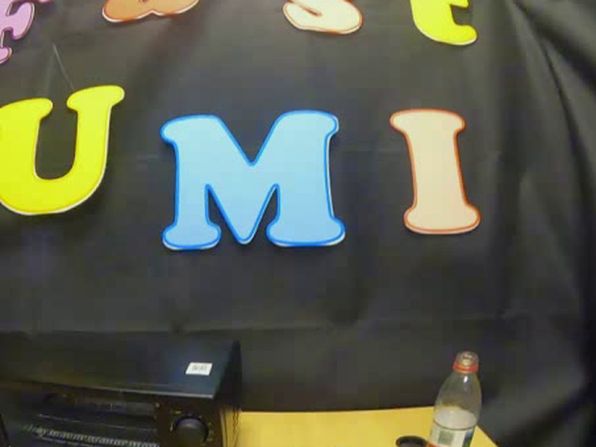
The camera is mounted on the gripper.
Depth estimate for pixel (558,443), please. The camera sees pixel (558,443) at a depth of 27.0 inches.
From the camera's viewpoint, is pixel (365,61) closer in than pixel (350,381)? no
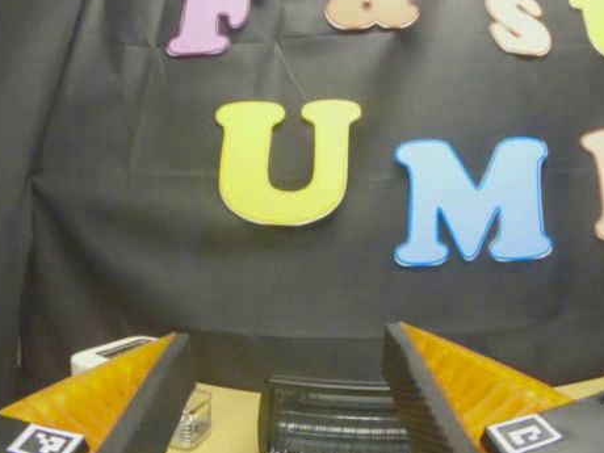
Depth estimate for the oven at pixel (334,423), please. The camera sees the oven at pixel (334,423) at a depth of 27.5 inches.
